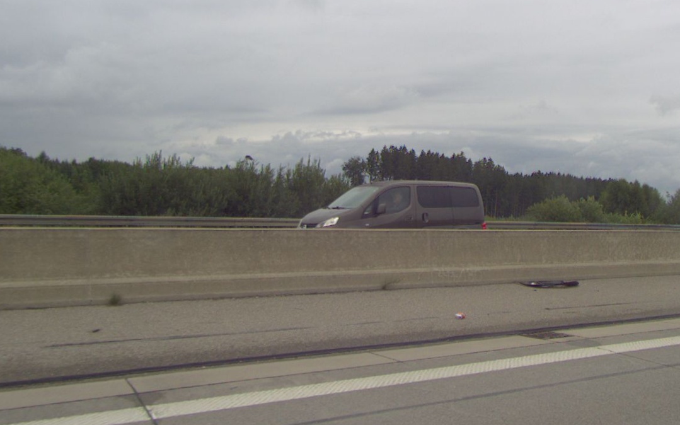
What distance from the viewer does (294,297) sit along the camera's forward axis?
8444 millimetres

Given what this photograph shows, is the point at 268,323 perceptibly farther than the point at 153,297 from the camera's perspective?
No

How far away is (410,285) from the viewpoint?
31.4 ft

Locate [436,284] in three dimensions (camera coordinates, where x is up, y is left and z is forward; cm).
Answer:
(-111, -155, 982)

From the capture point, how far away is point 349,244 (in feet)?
30.7

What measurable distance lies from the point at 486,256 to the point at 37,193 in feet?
123

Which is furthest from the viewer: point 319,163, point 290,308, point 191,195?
point 319,163

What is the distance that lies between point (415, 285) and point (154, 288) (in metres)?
3.88

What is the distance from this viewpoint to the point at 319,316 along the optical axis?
7.68 metres

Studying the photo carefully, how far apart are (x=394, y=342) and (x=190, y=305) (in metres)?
2.65

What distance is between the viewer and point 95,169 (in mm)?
46220

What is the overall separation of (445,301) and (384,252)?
133cm

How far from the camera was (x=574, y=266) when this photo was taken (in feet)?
37.6

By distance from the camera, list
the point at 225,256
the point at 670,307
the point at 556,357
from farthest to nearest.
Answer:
the point at 670,307, the point at 225,256, the point at 556,357

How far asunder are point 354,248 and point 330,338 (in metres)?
2.58

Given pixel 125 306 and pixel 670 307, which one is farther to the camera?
pixel 670 307

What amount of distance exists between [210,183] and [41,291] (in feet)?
136

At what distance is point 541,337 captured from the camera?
716 centimetres

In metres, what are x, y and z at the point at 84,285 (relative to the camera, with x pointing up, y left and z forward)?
(-0.84, 3.05, 7.64)

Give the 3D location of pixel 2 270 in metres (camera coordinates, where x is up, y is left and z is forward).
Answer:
(-0.63, 3.82, 7.29)

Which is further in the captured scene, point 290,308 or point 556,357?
point 290,308

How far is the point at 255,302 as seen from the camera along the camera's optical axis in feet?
26.5

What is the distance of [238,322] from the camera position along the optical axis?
7.19 metres
